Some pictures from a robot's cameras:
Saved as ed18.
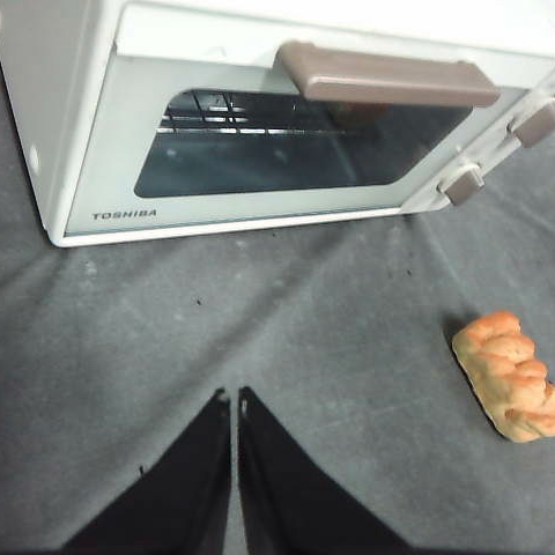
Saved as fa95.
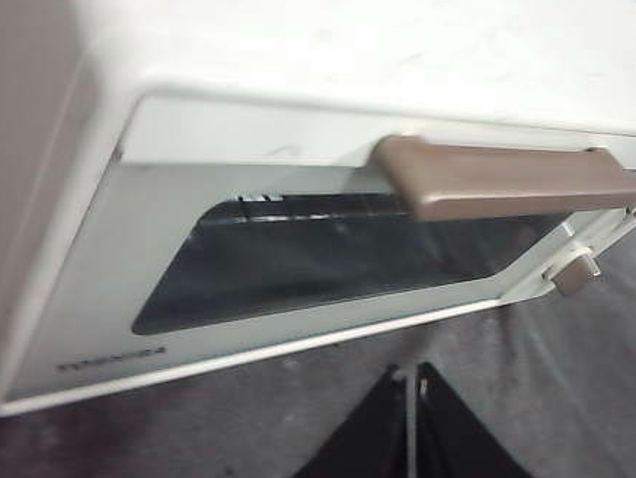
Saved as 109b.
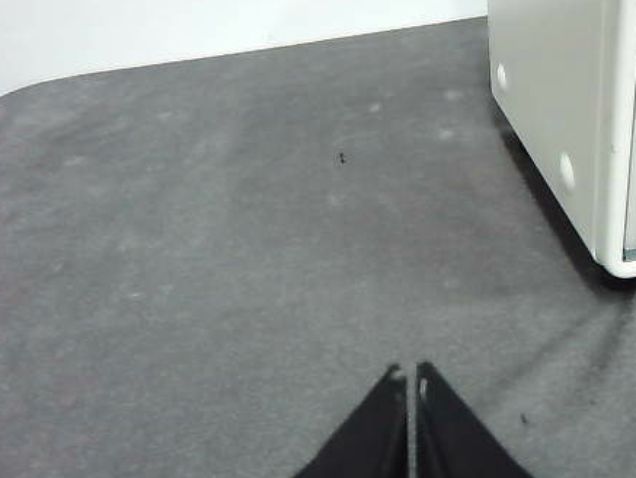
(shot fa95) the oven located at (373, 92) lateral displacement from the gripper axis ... Left: 1.1 centimeters
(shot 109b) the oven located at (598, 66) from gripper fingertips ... 15.5 centimeters
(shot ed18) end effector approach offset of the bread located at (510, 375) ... 24.0 centimeters
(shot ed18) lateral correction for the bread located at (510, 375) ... Right
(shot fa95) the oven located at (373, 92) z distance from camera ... 18.3 centimeters
